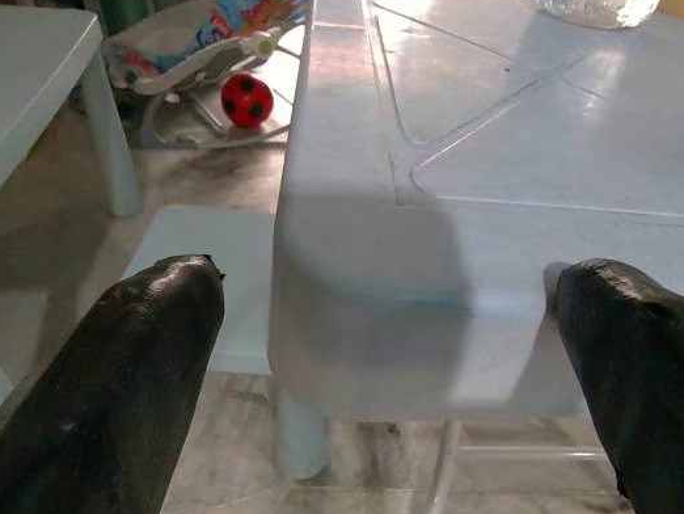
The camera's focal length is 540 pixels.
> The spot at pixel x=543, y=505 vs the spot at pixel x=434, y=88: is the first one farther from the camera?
yes
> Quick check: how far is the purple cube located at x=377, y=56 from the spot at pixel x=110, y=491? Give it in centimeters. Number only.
not in the image
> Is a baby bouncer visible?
yes
